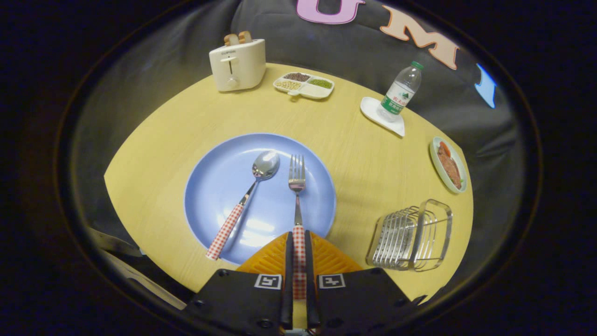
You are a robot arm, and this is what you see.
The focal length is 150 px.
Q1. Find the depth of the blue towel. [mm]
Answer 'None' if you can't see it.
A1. None

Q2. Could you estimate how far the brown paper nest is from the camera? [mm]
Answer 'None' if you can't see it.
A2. None

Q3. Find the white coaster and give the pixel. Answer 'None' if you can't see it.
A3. 380,114

